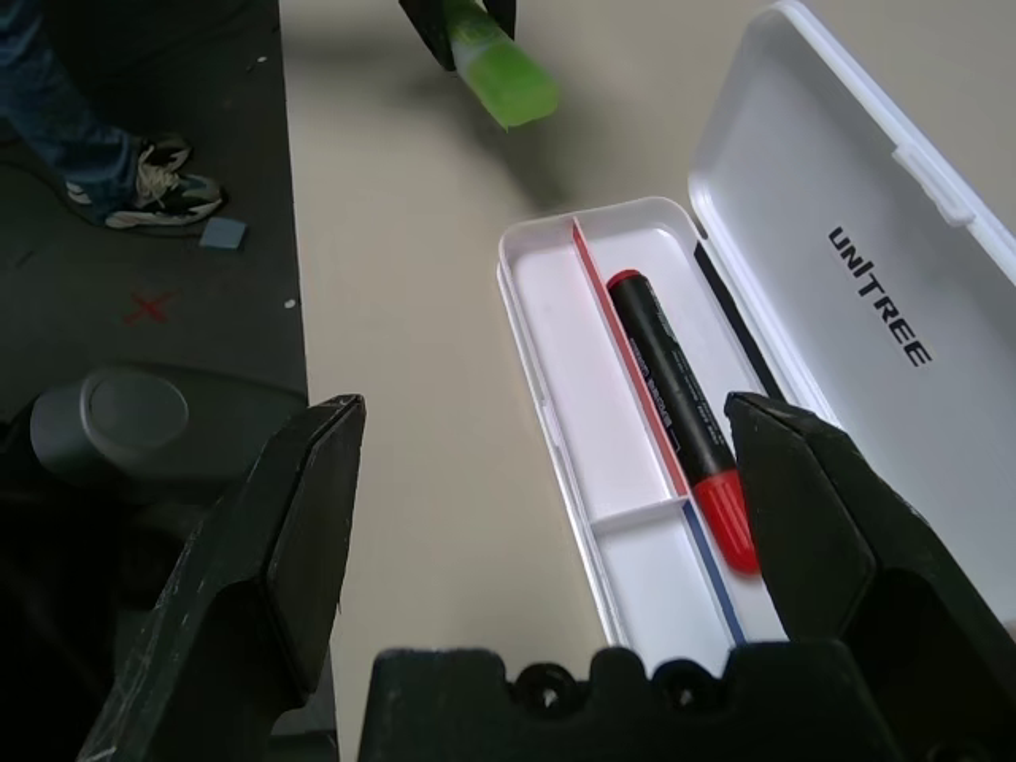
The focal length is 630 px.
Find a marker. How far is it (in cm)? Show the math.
Position in the image: (692, 429)
Edges: (623, 272), (755, 573)
Size in the image = sqrt((755 - 623)^2 + (573 - 272)^2) = 329 px
Actual size ≈ 12.2 cm
Distance = focal length * actual size / size in the image = 630 * 12.2 / 329 = 23.4 cm
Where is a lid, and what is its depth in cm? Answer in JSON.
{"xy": [865, 265], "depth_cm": 19.0}
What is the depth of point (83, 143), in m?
1.118
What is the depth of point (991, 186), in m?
0.286
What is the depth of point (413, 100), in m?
0.339
